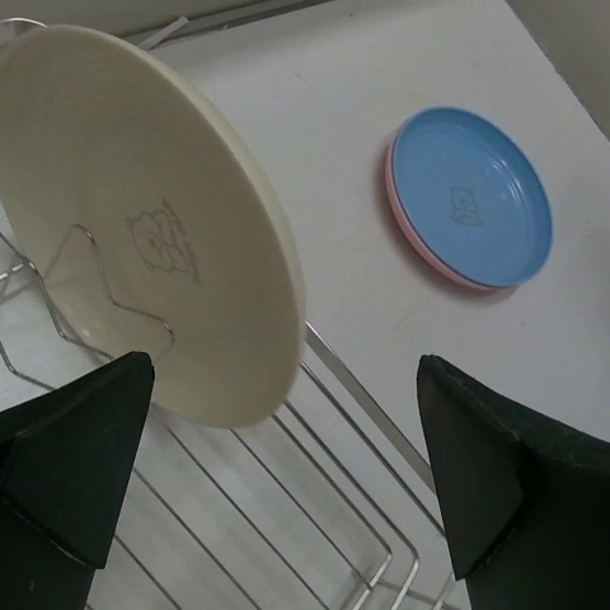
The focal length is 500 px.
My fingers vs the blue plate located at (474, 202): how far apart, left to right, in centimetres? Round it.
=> 19 cm right.
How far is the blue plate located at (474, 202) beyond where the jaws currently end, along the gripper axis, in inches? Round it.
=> Roughly 13 in.
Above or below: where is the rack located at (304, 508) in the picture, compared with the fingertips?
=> Below.
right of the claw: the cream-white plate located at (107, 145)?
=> Nope.
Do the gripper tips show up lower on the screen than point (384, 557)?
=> Nope.
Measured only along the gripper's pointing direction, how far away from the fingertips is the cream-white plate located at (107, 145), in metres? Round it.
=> Roughly 0.11 m.
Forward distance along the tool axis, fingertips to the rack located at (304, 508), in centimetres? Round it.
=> Roughly 3 cm.
